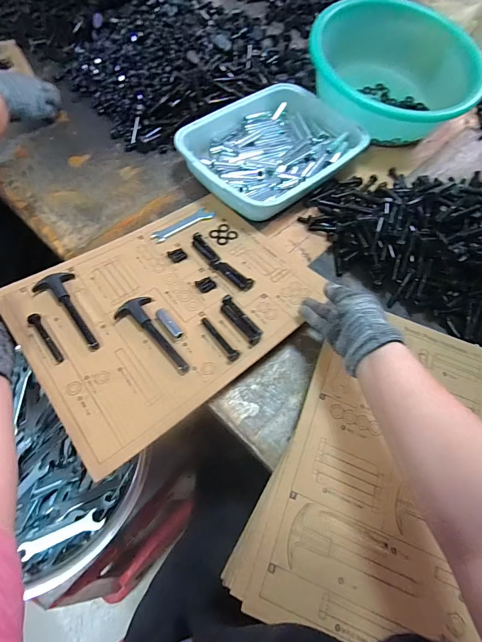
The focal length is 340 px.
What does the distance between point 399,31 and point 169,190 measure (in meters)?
0.612

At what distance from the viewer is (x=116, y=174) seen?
0.632 m

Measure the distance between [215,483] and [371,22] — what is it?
0.975 meters

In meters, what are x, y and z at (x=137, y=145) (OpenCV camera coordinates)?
(-0.200, -0.340, 0.661)

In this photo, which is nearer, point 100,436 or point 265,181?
point 100,436

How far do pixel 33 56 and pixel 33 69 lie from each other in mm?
47

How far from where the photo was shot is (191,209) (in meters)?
0.594

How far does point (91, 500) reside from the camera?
0.505 metres

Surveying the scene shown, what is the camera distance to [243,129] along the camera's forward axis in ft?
2.247

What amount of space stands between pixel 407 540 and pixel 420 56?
0.924 m

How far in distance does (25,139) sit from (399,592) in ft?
3.016

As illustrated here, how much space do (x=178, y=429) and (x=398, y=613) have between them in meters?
0.391

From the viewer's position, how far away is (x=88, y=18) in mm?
810

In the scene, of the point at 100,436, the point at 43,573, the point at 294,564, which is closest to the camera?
the point at 294,564

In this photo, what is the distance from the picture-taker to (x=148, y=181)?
0.624 m

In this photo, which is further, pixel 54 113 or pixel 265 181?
pixel 54 113

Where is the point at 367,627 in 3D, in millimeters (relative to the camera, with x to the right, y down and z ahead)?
(118, 285, 318)

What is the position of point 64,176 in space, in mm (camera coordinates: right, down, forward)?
(-325, -267, 628)

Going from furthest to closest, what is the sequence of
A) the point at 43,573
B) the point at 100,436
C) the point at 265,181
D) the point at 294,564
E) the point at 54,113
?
1. the point at 54,113
2. the point at 265,181
3. the point at 43,573
4. the point at 100,436
5. the point at 294,564

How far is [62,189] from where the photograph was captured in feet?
1.997

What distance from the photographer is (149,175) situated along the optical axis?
0.634m

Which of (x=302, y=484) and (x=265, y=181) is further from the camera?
(x=265, y=181)

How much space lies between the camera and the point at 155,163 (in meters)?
0.654
